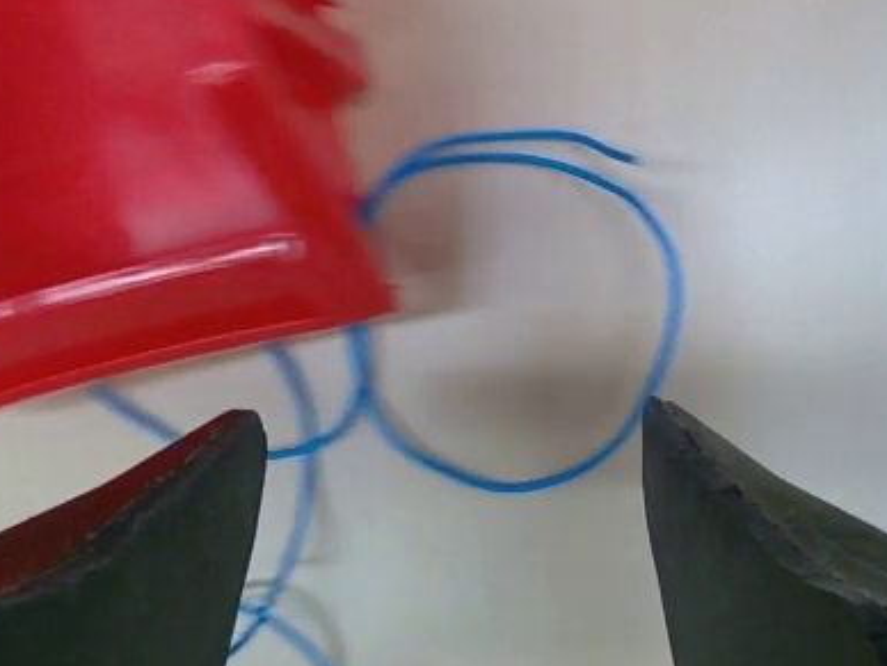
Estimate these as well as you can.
- L/R offset to the red bin seen at 1,30: 11.4 centimeters left
- the red bin seen at 1,30 distance along gripper axis: 11.6 centimeters
